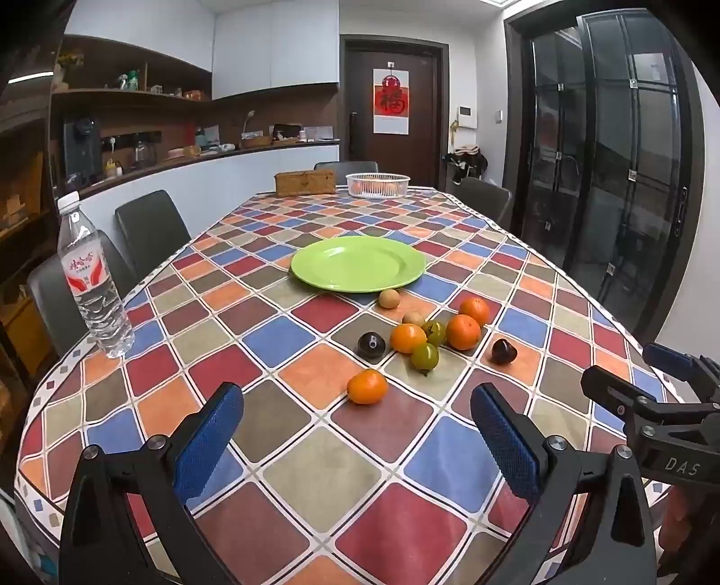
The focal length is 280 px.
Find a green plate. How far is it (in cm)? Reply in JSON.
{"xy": [351, 263], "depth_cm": 47.6}
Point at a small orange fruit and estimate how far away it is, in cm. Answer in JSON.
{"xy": [366, 386], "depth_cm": 22.6}
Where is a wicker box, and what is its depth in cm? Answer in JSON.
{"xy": [318, 181], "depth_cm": 106.2}
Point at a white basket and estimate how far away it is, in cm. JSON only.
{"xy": [368, 186], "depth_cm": 98.8}
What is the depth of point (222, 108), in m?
1.761
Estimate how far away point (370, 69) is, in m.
1.850
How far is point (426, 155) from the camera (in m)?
2.336
